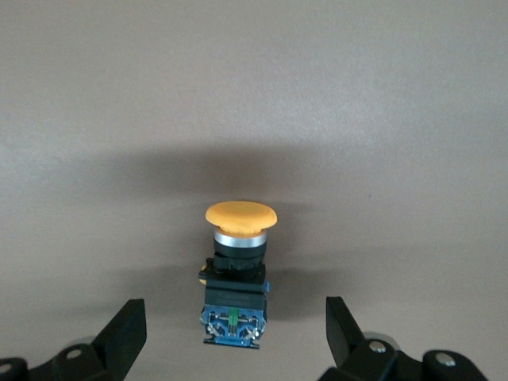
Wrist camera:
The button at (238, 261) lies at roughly 170 millimetres from the camera.
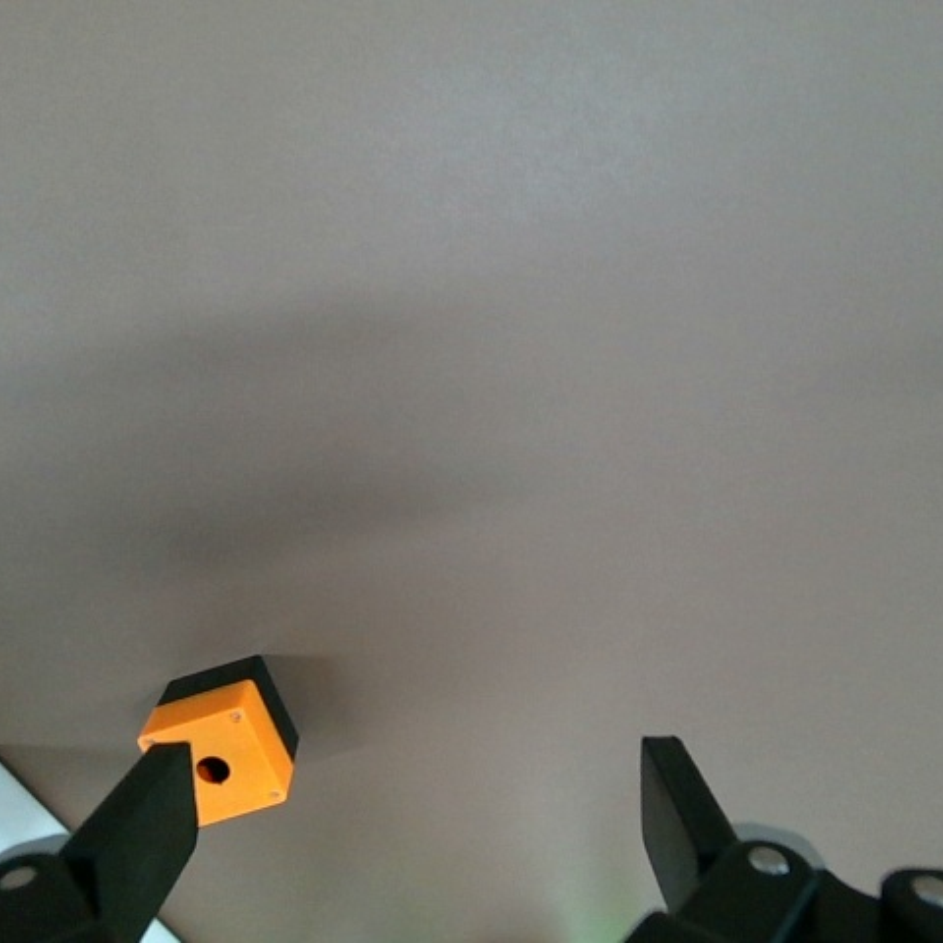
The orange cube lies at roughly 483 millimetres from the camera.
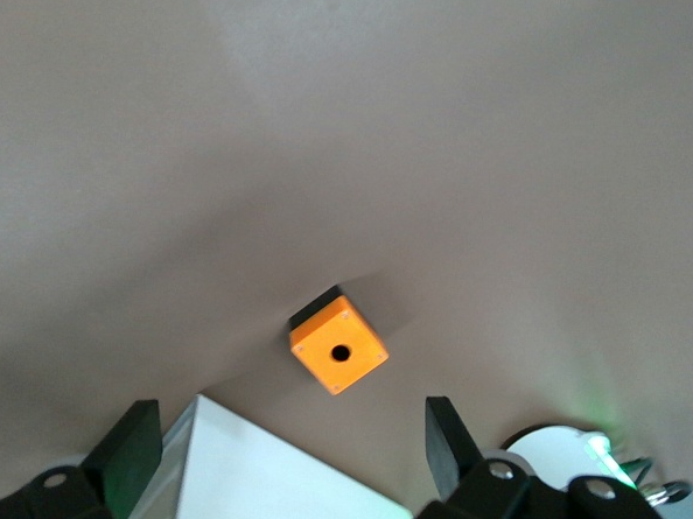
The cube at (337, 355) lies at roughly 480 millimetres from the camera.
